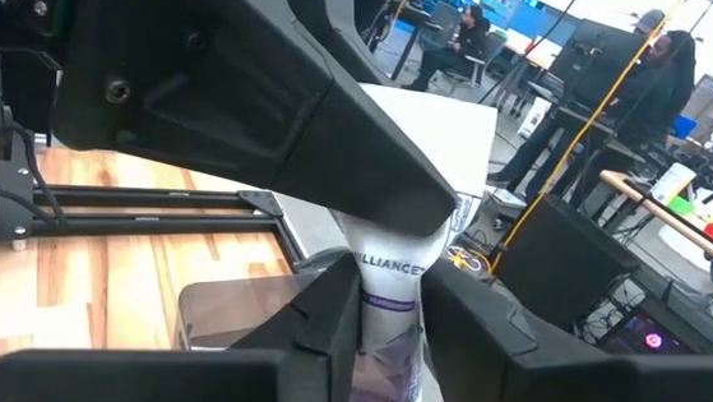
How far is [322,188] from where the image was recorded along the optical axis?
8.9 centimetres

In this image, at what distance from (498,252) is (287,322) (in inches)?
98.85

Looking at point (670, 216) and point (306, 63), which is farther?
point (670, 216)

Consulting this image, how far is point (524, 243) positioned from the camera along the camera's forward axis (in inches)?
91.07

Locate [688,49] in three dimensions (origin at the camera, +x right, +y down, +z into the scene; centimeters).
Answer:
(201.8, -92.4, 245.8)

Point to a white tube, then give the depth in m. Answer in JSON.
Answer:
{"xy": [383, 290], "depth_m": 0.093}

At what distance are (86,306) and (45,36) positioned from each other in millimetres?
436

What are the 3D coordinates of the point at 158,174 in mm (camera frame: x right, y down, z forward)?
(-304, -42, 635)

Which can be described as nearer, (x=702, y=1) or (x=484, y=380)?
(x=484, y=380)

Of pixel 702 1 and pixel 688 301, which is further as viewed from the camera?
pixel 702 1

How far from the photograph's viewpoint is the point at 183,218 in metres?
0.568

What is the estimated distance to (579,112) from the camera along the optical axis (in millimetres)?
2701

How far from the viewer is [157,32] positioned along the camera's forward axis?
8.0cm

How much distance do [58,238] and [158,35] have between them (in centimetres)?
50.6

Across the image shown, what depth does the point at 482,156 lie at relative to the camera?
9.2cm

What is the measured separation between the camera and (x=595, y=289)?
2062 mm

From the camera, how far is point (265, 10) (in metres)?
0.077

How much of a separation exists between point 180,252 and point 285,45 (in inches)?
20.39
